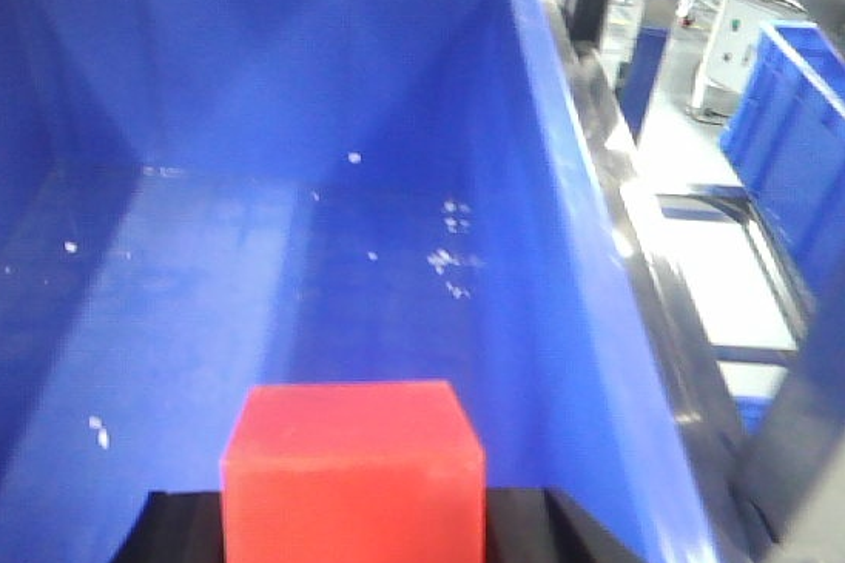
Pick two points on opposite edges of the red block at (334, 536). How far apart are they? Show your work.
Real size ≈ 3.4 cm
Endpoints: (225, 539), (482, 532)
Size in pixels = sqrt((482 - 225)^2 + (539 - 532)^2) = 257 px
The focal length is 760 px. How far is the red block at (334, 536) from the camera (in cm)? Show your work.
Distance from the camera = focal length * real size / size in pixels = 760 * 3.4 / 257 = 10.1 cm
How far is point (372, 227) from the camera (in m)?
0.55
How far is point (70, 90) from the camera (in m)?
0.55
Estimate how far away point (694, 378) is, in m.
0.46
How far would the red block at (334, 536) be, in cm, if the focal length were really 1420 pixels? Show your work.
Distance from the camera = focal length * real size / size in pixels = 1420 * 3.4 / 257 = 18.8 cm
